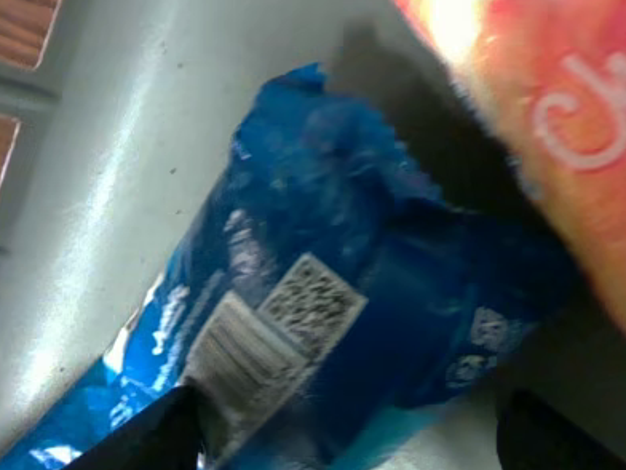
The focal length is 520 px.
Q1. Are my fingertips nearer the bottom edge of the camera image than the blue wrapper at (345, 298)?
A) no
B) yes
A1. B) yes

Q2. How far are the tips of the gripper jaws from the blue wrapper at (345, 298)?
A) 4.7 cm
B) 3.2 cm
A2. B) 3.2 cm

